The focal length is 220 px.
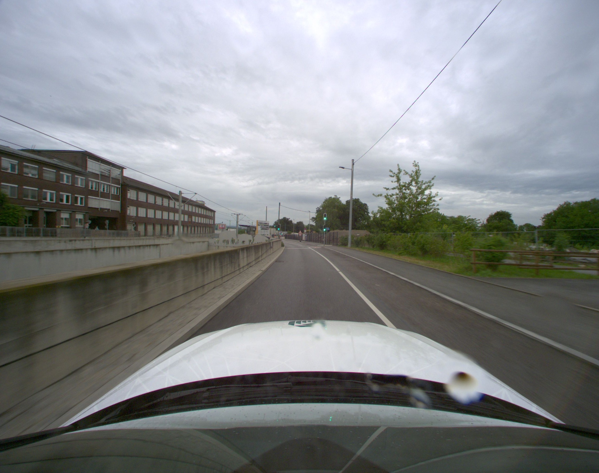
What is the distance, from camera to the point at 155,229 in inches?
2810

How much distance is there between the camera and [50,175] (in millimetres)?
40313

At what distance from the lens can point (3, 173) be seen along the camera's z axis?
112 ft

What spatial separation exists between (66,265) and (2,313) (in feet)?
43.9

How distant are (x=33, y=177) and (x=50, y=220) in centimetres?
796

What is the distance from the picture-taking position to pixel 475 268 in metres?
8.88

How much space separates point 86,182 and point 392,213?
60.7 m

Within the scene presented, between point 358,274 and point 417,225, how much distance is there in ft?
86.0

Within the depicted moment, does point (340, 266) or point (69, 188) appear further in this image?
point (69, 188)

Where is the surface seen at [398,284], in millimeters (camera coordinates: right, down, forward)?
(2928, 1497, 6937)

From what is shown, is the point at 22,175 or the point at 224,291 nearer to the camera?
the point at 224,291

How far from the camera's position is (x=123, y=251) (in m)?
14.8

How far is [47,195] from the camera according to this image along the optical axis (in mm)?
40021

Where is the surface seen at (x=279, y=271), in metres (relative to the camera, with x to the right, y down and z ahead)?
(-1.04, 1.53, 9.59)

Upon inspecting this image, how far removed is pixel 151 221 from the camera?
68.9 meters

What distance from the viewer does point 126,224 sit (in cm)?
5899

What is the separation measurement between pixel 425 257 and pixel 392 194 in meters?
19.9

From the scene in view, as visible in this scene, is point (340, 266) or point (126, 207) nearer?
point (340, 266)

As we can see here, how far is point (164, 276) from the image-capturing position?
377 cm

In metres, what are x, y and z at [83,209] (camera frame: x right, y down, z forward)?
(-45.72, -5.28, 46.53)

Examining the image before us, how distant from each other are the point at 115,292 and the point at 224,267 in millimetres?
3919

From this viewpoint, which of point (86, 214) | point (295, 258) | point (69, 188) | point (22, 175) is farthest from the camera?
point (86, 214)

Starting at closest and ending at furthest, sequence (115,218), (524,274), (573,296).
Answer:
(573,296), (524,274), (115,218)
